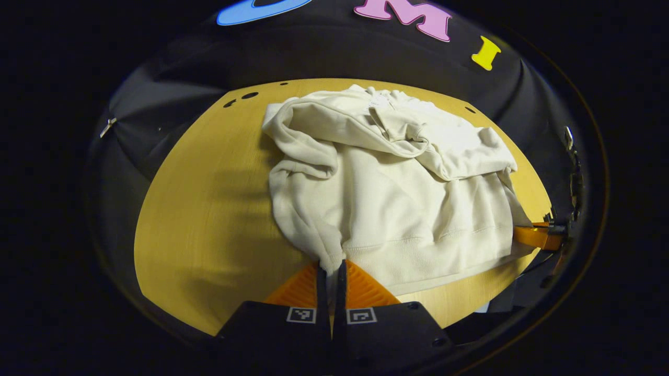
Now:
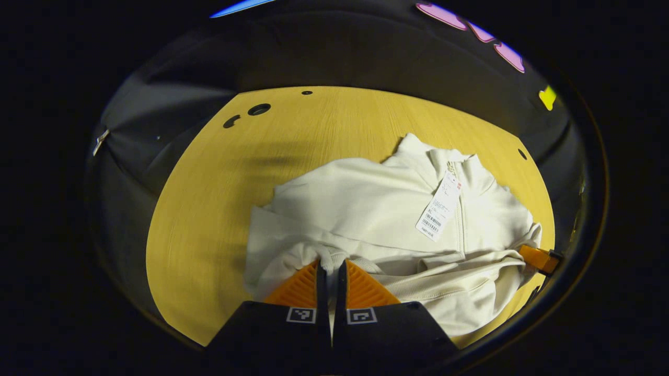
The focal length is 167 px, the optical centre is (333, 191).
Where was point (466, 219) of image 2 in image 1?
[395, 108]
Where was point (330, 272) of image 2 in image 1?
on the gripper
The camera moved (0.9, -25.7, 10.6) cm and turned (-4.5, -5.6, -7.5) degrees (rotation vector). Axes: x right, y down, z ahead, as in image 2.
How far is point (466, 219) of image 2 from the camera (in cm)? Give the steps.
In image 1: (395, 108)
Lens distortion: too large to triangulate
Depth by eye ~ 17.7 cm
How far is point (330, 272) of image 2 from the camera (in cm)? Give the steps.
In image 1: it moves with the camera, so can't triangulate
Depth by eye ~ 11.5 cm
